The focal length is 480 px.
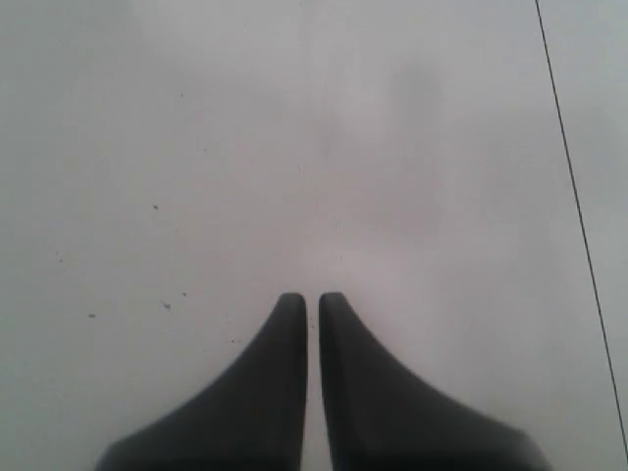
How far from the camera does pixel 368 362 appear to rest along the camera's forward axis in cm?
8.1

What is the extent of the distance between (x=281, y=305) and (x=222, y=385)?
0.107 feet

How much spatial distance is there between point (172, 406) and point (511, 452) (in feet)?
0.629

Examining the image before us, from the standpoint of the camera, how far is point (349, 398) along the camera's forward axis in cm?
6.9

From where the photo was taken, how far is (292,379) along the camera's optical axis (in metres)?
0.077

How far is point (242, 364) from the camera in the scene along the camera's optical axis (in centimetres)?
8.0

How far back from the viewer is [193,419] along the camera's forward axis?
0.061 meters

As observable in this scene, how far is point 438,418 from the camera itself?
6.3 cm

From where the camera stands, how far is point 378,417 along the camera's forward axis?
63 millimetres

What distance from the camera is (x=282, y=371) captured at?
0.078 metres

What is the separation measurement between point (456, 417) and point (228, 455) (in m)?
0.031

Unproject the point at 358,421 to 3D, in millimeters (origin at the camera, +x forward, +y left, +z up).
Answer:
(62, -6, -26)

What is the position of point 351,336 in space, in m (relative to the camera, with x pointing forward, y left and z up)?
(0.091, -0.007, -0.023)

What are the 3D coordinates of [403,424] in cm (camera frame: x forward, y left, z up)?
(6.1, -1.2, -2.6)

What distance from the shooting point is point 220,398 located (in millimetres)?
67
